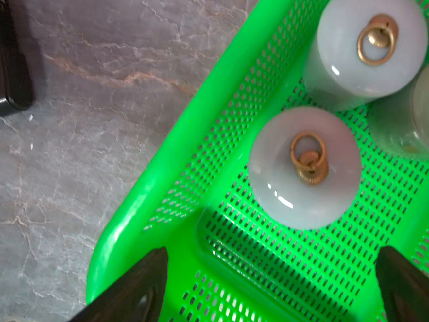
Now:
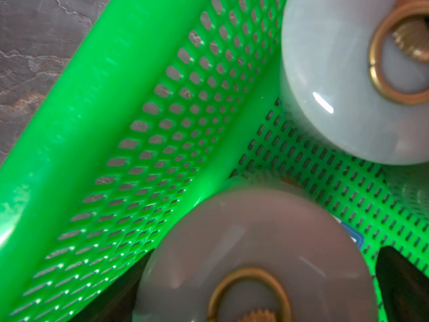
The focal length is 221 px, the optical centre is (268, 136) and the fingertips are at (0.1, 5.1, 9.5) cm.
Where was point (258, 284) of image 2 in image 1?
[311, 139]
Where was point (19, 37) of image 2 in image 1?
[128, 35]
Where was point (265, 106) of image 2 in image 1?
[292, 84]
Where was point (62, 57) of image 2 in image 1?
[157, 48]
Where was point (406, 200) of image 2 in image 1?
[382, 141]
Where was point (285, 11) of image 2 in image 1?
[319, 25]
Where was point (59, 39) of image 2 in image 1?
[155, 37]
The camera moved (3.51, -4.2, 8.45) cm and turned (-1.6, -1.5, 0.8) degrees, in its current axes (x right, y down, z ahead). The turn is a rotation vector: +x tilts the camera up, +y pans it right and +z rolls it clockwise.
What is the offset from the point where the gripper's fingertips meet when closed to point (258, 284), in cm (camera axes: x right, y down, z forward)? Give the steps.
In image 1: (311, 139)
Lens distortion: small
Corrected for the turn = (311, 139) rotated by (1.6, 1.5, -0.8) degrees = (317, 132)
Disparity in y = 132 - 284 = -152 px
Pixels from centre = 132 - 136 = -4 px
Depth = (focal length · move down - pixels from centre · move ahead) / disparity = (221 · (-4.2) - (-4) · 8.45) / (-152) = (-928.2 - (-33.8)) / (-152) = -894.4 / (-152) = 5.9 cm
Right of the camera ≈ -0.3 cm
Down from the camera ≈ 3.7 cm
From the fingertips = (right, down, depth) - fingertips = (-0.3, 3.7, 5.9) - (0.1, 5.1, 9.5) = (-0.4, -1.4, -3.6) cm
Would the fingertips close on that exact spot? no
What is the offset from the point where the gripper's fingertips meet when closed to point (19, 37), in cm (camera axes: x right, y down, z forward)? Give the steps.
In image 1: (128, 35)
Lens distortion: small
Corrected for the turn = (128, 35) rotated by (1.6, 1.5, -0.8) degrees = (133, 31)
Disparity in x = 133 - 19 = 114 px
Pixels from centre = 133 - 268 = -135 px
Depth = (focal length · move right - pixels from centre · move ahead) / disparity = (221 · 3.51 - (-135) · 8.45) / 114 = (775.71 - (-1140.75)) / 114 = 1916.46 / 114 = 16.8 cm
Right of the camera ≈ -19.1 cm
Down from the camera ≈ -7.1 cm
From the fingertips = (right, down, depth) - fingertips = (-19.1, -7.1, 16.8) - (0.1, 5.1, 9.5) = (-19.2, -12.2, 7.3) cm
Would the fingertips close on that exact spot? no
